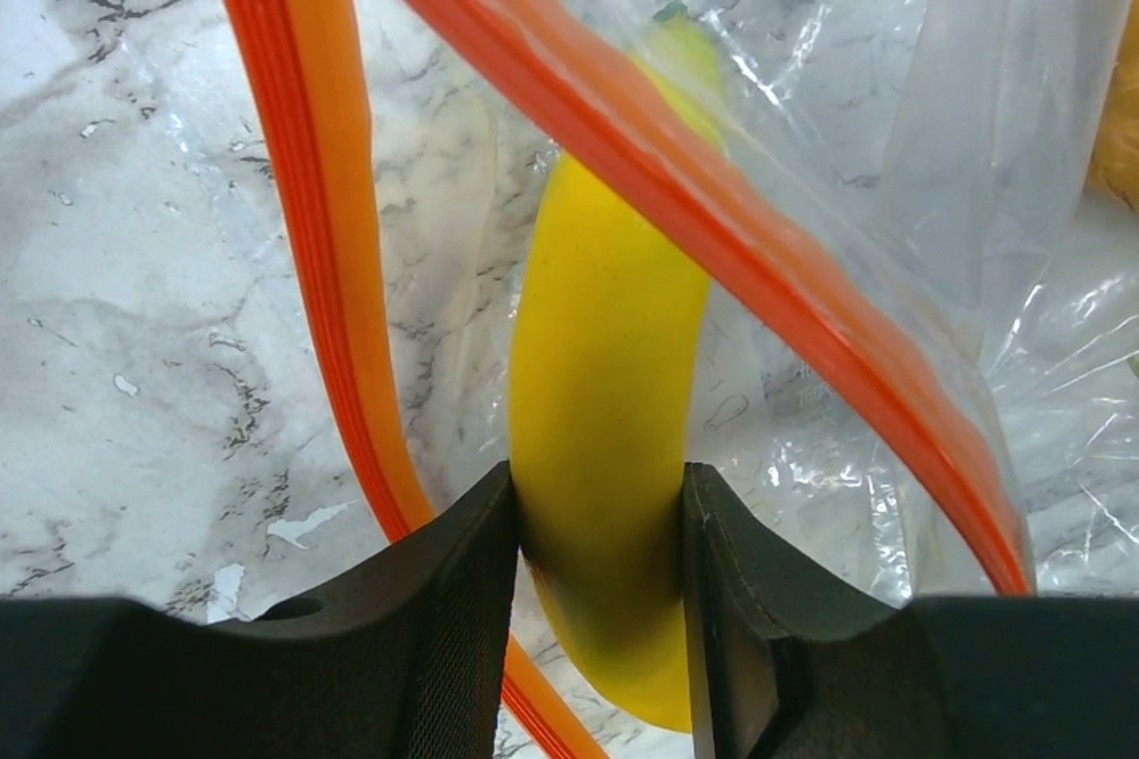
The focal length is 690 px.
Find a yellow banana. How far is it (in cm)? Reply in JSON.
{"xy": [613, 291], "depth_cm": 11.2}
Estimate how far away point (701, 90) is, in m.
0.13
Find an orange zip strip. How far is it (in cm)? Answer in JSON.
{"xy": [318, 160], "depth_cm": 11.8}
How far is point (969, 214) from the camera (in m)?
0.15
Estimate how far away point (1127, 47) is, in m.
0.13
